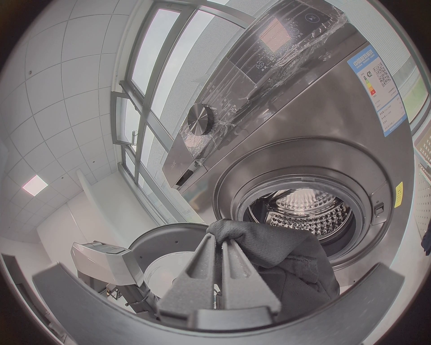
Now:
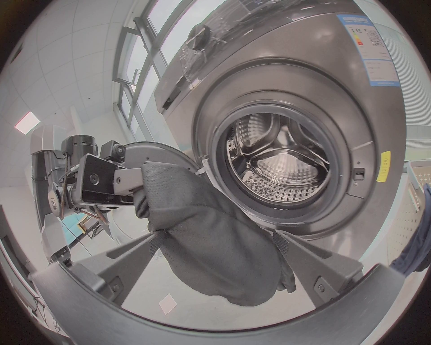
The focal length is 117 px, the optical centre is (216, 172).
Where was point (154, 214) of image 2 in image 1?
moved
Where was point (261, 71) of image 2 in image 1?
[278, 152]
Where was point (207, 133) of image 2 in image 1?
[229, 207]
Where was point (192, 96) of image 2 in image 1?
[207, 178]
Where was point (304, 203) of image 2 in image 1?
[333, 238]
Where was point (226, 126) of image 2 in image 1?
[251, 202]
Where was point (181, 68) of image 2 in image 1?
[188, 151]
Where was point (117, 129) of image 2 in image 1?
[125, 187]
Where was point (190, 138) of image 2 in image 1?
[212, 210]
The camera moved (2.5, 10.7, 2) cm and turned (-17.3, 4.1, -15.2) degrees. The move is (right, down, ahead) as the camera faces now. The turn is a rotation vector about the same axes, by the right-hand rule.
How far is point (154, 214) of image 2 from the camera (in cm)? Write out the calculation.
In image 1: it moved, so can't triangulate
Estimated depth ~ 8.1 cm
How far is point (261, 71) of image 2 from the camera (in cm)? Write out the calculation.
In image 1: (278, 152)
Lens distortion: too large to triangulate
Estimated depth ~ 14.3 cm
